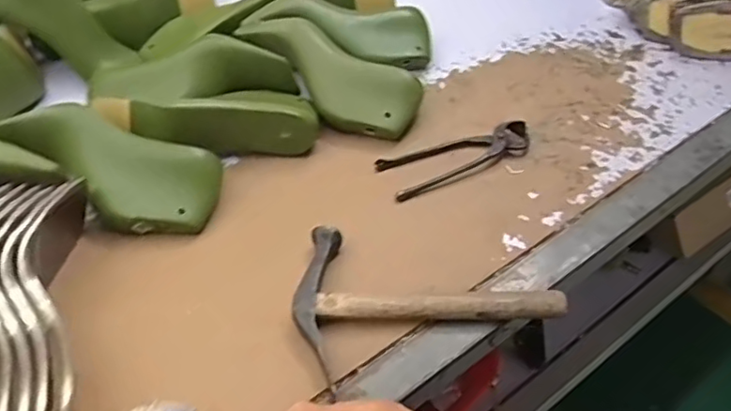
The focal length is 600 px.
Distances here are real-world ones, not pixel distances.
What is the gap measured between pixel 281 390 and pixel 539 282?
238 millimetres

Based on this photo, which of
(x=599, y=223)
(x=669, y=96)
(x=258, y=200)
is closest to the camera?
(x=599, y=223)

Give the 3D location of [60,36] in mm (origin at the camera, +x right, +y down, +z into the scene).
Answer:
(-349, -195, 708)

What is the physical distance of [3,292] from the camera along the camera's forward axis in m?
0.484

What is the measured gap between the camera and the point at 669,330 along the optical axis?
49.83 inches

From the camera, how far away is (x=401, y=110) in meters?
0.652

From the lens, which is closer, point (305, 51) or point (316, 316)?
point (316, 316)

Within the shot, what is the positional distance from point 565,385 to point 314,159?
0.508 meters

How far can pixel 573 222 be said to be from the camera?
56.6 cm

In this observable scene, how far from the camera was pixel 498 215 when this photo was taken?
0.580 metres

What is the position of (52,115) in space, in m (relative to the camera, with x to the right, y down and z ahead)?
(-0.298, -0.086, 0.591)

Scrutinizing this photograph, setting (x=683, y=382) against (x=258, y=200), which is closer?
(x=258, y=200)

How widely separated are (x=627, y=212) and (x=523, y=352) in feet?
1.219

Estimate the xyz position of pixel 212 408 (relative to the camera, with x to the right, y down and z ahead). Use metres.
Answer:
(-0.118, 0.157, 0.477)

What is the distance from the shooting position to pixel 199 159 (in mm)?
591

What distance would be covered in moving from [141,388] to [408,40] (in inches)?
18.87

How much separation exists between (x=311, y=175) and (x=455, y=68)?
25.4cm

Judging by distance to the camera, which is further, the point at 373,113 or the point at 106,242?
the point at 373,113

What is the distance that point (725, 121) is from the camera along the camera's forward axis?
0.642 meters

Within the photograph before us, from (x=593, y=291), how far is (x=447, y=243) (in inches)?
18.65

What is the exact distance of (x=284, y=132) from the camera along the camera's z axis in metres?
0.636

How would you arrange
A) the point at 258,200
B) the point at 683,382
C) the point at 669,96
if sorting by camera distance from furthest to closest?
1. the point at 683,382
2. the point at 669,96
3. the point at 258,200

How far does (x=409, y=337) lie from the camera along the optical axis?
0.497 meters
